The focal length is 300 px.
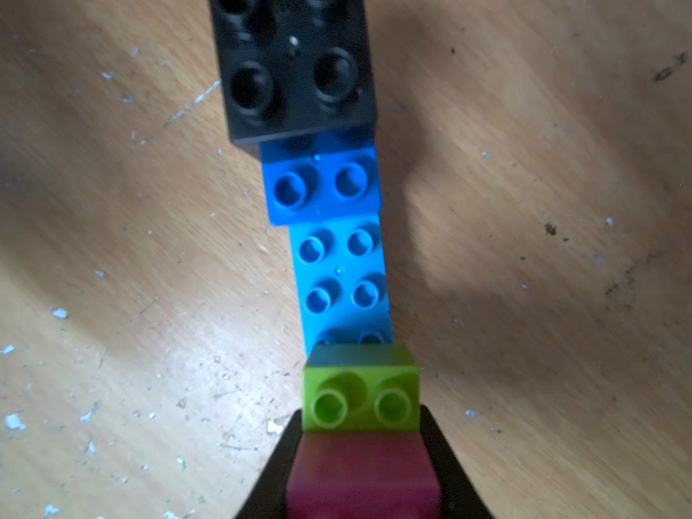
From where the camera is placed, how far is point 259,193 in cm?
12.2

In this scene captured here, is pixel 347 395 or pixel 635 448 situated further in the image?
pixel 635 448

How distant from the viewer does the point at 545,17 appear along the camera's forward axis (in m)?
0.110

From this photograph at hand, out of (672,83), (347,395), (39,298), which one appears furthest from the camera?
(39,298)

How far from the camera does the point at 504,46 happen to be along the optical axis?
0.112 m

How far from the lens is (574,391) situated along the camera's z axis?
0.121 m

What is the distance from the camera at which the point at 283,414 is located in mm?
129

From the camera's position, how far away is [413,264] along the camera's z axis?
12.0 centimetres

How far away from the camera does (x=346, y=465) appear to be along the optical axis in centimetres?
6.2

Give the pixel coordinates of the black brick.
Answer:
(294, 62)

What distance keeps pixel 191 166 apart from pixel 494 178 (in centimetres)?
12.3

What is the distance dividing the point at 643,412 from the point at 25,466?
270mm

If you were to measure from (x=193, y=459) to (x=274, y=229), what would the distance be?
102 millimetres

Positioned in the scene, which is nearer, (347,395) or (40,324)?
(347,395)

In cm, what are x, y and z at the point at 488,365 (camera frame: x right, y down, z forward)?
(5.9, 4.1, 12.2)

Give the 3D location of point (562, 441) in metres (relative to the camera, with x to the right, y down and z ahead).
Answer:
(0.090, 0.071, 0.123)

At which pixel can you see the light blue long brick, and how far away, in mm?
(341, 277), 89 mm

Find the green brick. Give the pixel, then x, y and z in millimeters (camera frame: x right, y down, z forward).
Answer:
(363,396), at (4, 31, 71)

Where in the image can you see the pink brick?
(363, 474)

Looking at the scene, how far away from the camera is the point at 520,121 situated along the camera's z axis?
113 mm

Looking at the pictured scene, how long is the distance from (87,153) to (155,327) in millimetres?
73
